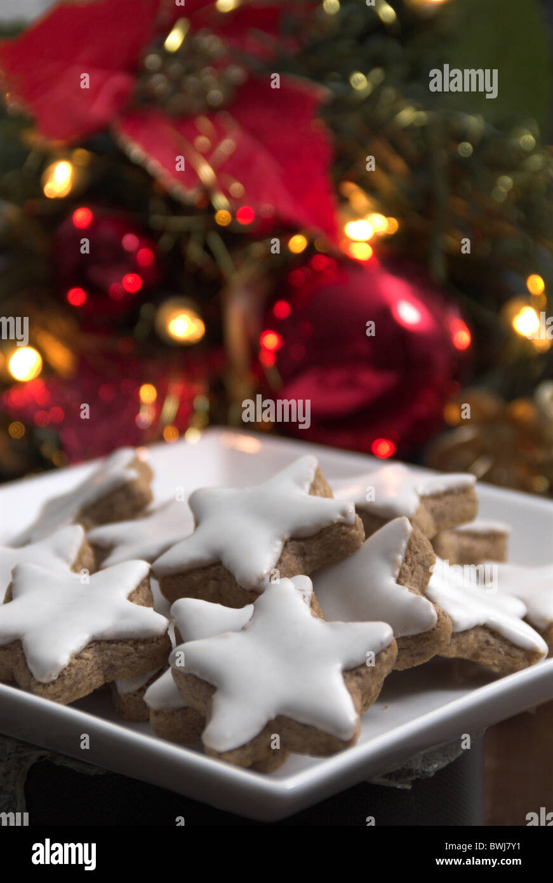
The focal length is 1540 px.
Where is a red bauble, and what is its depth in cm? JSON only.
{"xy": [360, 357], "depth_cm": 51.4}
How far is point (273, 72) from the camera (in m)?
0.517
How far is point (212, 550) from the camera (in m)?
0.379
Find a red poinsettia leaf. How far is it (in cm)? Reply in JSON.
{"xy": [247, 153], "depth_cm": 51.2}
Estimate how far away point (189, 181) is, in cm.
50.1
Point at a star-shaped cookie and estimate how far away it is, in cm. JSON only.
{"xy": [285, 676], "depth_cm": 34.7}
